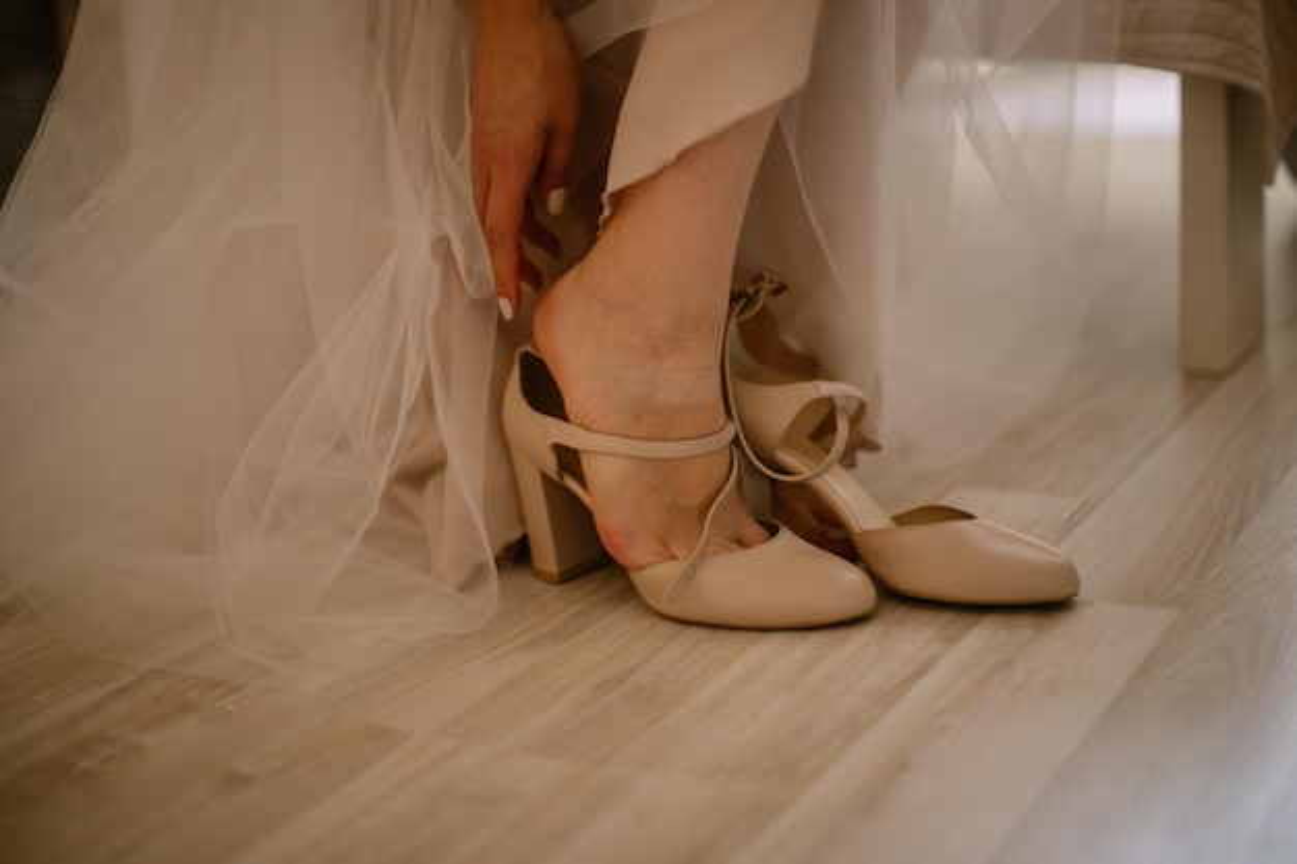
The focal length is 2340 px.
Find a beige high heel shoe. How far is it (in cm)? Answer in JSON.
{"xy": [661, 585], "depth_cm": 129.7}
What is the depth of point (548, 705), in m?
1.196
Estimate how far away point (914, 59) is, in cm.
144.3
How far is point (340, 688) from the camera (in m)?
1.225
